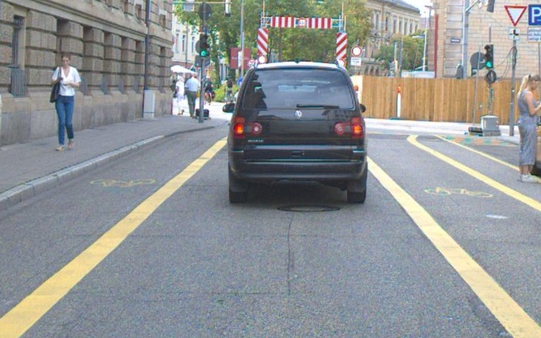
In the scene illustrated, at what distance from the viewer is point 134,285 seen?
8.81m

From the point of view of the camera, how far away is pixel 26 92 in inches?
941

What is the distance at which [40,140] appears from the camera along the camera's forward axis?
24.8 m

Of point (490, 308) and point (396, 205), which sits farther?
point (396, 205)

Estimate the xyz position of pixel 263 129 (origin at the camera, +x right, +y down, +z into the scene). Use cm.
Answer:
(-9, -46, 1356)

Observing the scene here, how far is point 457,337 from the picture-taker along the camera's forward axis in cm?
703

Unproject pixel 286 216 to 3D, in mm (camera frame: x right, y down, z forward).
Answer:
(190, 516, 13160)

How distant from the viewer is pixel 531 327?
7.44 meters

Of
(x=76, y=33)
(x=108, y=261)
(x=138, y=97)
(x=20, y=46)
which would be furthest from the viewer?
(x=138, y=97)

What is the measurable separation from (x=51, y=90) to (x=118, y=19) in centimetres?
888

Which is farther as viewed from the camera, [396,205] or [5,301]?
[396,205]

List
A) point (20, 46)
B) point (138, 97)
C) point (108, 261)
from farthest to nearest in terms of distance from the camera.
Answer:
point (138, 97) → point (20, 46) → point (108, 261)

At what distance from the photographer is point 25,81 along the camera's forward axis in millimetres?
23846

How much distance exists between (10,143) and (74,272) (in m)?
13.3

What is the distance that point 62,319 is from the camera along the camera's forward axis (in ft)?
25.0

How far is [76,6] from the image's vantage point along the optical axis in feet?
92.4

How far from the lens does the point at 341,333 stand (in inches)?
282

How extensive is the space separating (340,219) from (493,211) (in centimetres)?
240

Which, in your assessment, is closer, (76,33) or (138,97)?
(76,33)

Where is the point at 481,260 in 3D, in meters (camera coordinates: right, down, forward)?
(1.90, 0.78, 10.31)

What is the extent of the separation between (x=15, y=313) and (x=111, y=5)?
90.5ft

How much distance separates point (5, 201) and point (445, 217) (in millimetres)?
5293

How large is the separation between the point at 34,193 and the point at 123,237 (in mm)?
4278
